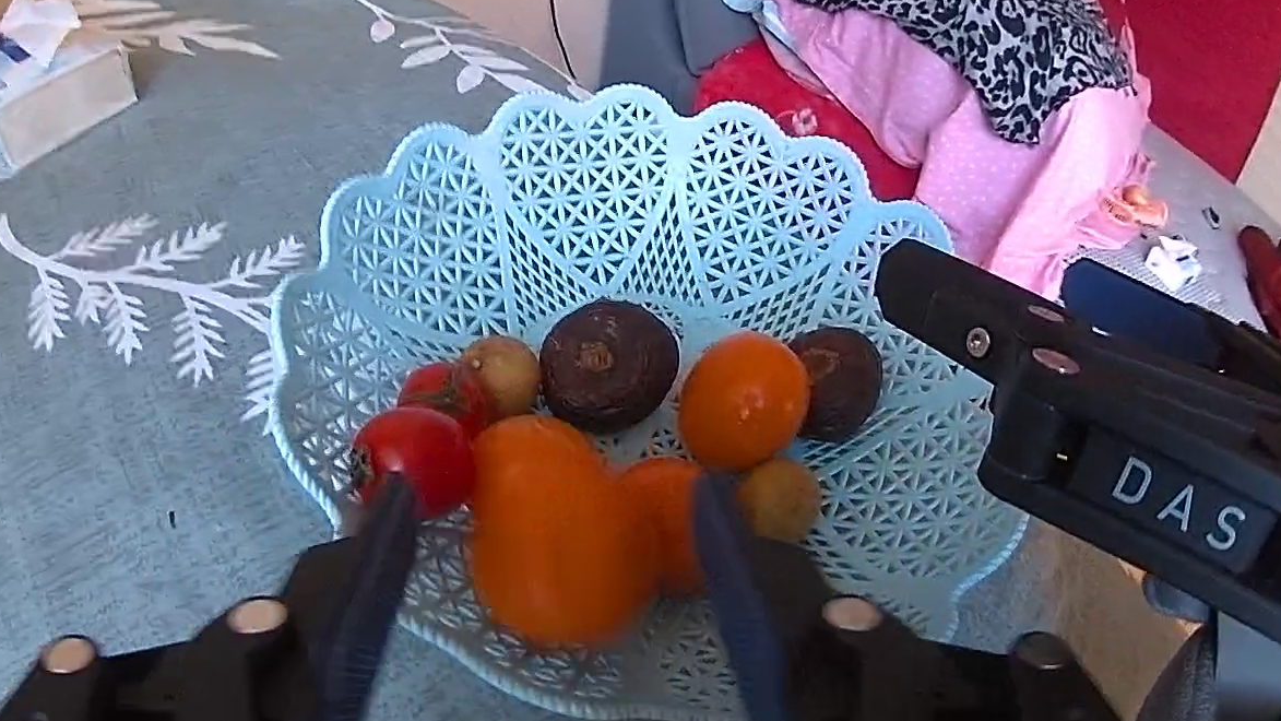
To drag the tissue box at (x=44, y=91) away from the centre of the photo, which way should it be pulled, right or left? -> left
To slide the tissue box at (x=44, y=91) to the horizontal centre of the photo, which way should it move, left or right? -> right
